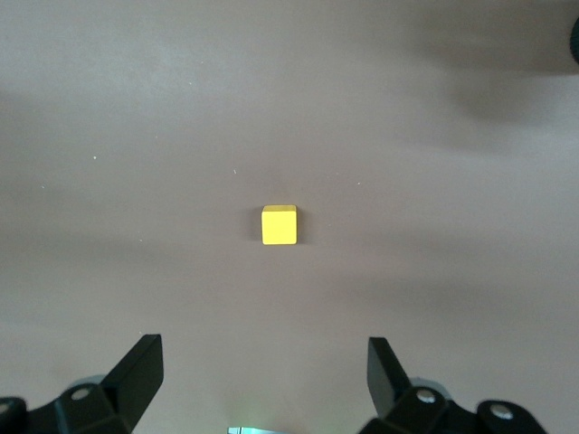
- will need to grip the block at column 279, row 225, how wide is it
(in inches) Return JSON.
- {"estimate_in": 2.0}
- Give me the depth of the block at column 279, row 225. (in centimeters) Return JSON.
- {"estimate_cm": 50.8}
